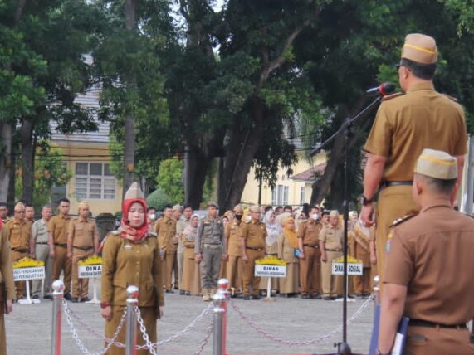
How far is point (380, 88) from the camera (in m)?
8.37
